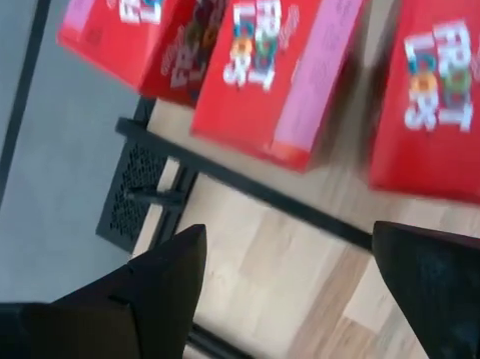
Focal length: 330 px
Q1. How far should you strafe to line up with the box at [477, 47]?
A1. right: 51 millimeters

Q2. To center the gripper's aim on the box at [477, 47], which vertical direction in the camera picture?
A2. up

